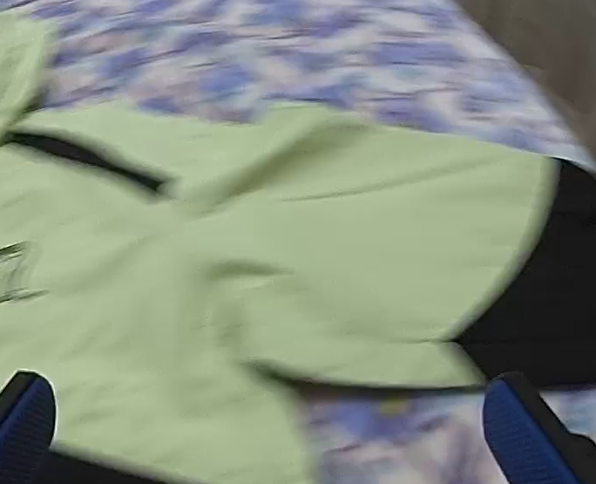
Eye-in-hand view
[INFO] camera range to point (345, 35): 50 centimeters
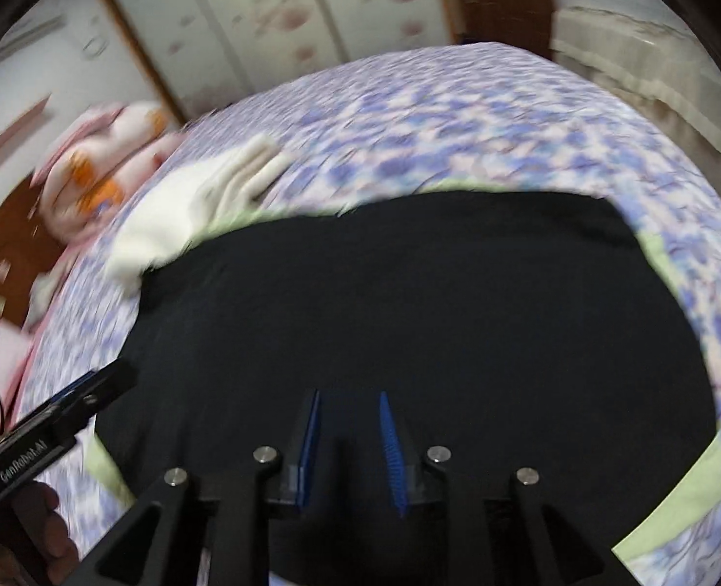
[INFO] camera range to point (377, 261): 22 centimeters
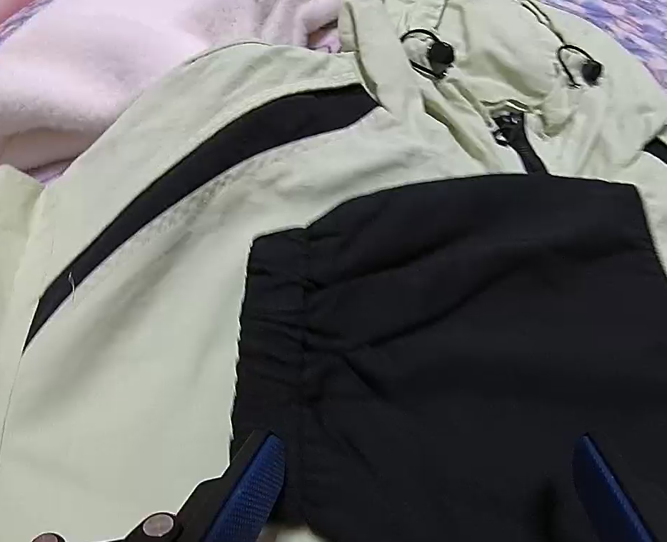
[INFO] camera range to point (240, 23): 22 centimeters
